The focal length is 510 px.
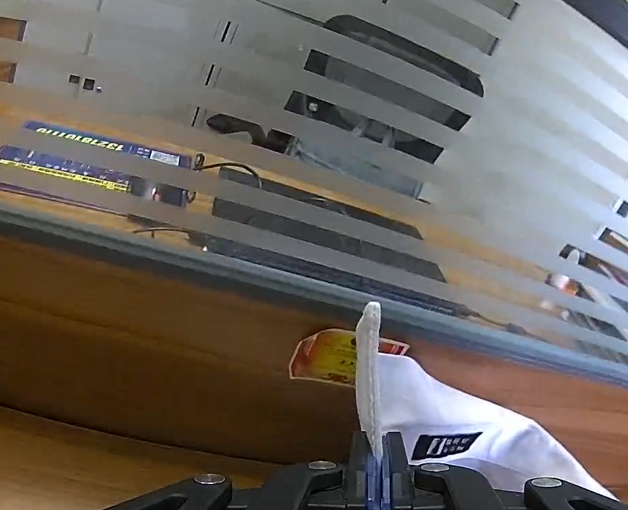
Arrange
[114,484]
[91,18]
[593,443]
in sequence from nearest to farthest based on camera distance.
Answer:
[91,18], [114,484], [593,443]

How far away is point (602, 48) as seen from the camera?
0.208m

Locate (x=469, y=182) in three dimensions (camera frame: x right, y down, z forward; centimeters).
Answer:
(7.7, -3.7, 24.6)

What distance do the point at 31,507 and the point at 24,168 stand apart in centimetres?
17.2

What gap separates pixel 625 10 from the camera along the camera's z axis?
7.58 inches

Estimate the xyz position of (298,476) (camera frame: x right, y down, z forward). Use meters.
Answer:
(-0.004, 0.040, 0.088)

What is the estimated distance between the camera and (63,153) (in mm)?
212

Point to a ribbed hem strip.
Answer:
(369, 382)

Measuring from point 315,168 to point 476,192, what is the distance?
0.274 feet

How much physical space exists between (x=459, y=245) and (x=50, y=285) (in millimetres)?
213

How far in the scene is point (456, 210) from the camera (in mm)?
254

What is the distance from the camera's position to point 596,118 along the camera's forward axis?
23.0 cm

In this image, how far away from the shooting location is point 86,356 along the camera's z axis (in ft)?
0.829

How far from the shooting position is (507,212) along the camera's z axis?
25.7 centimetres

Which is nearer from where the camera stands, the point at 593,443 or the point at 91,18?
the point at 91,18

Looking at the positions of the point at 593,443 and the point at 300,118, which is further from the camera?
the point at 593,443

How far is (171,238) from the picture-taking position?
0.238 meters

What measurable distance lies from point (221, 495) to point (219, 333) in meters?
0.180
